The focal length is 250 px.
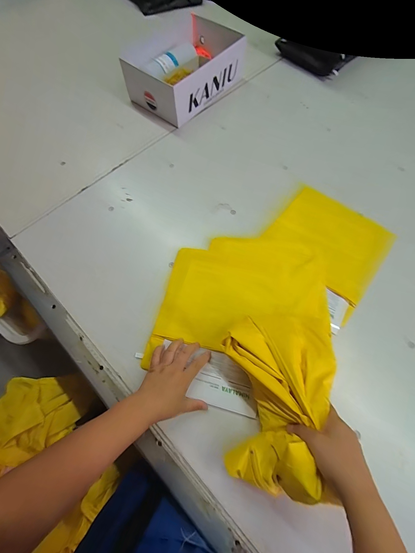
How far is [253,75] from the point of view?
904mm

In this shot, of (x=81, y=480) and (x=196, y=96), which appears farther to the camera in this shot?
(x=196, y=96)

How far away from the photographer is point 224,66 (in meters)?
0.82

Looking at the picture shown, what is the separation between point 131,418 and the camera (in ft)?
1.25

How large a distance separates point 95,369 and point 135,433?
180 millimetres

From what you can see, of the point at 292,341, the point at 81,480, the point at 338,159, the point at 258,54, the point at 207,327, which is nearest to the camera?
the point at 81,480

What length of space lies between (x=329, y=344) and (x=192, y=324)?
0.27 metres

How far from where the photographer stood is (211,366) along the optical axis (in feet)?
1.61

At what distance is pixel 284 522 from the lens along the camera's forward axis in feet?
1.34

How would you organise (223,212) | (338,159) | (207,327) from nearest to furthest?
(207,327) → (223,212) → (338,159)

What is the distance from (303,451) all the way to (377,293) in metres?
0.42

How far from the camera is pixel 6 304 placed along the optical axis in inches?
39.88

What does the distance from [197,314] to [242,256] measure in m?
0.17

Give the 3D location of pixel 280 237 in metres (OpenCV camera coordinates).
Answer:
(0.178, -0.095, 0.609)

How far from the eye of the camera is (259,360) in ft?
1.37

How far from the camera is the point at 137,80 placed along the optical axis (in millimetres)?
818

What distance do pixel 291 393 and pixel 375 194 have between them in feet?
1.99

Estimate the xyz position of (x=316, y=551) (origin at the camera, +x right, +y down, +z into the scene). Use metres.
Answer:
(0.175, 0.441, 0.398)

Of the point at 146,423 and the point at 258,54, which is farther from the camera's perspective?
the point at 258,54

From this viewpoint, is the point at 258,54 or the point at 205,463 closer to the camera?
the point at 205,463

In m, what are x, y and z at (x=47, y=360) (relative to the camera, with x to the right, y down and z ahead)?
(-0.960, 0.504, 1.490)

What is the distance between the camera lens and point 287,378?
0.39 metres

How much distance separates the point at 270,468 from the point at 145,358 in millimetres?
281
